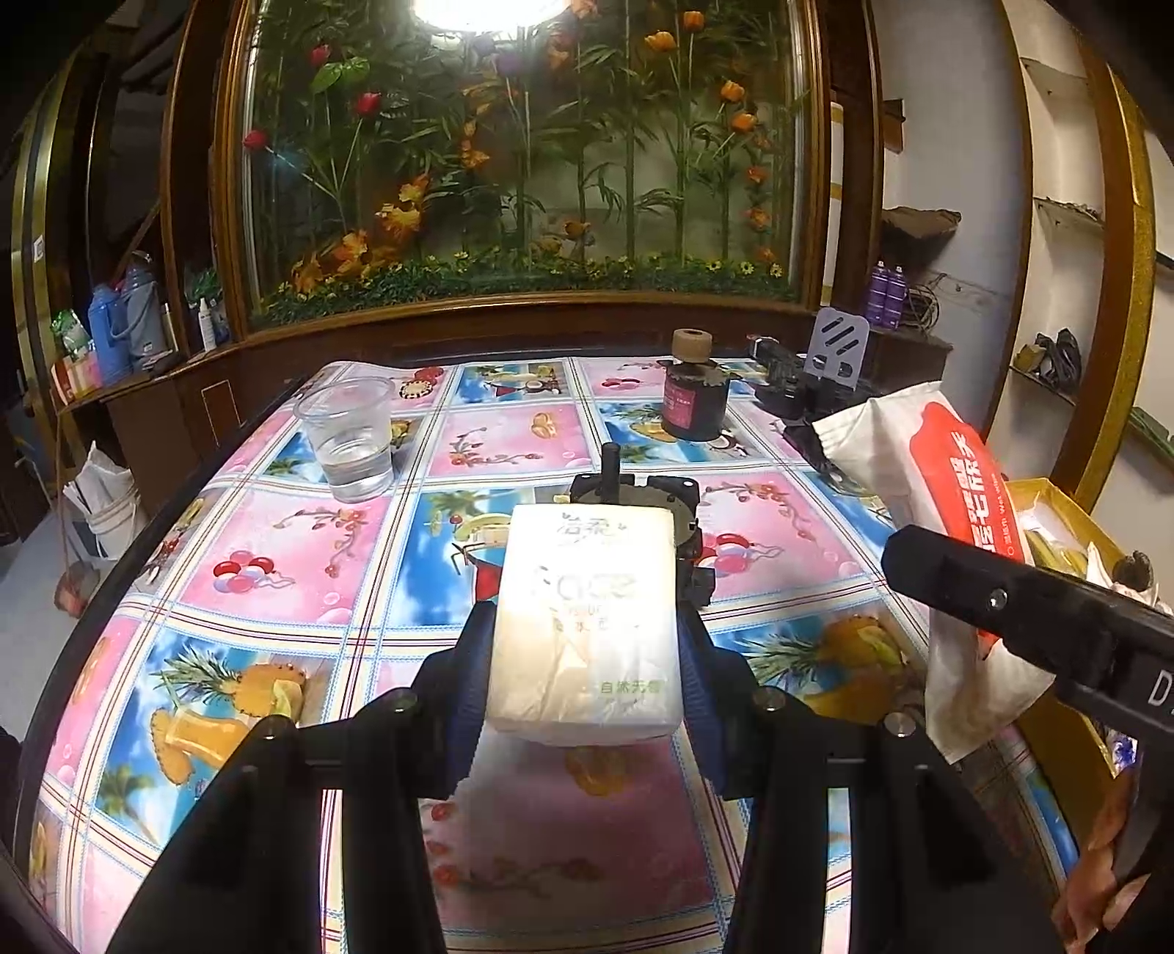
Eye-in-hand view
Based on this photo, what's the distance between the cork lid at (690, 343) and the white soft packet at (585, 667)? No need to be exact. 12 inches
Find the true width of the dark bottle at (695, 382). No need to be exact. 2 inches
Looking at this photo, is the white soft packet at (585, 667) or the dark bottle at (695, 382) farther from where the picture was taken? the dark bottle
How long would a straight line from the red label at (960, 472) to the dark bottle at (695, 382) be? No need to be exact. 11 inches
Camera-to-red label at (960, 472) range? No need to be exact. 4 inches
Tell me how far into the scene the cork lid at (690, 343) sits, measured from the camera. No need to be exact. 14 inches
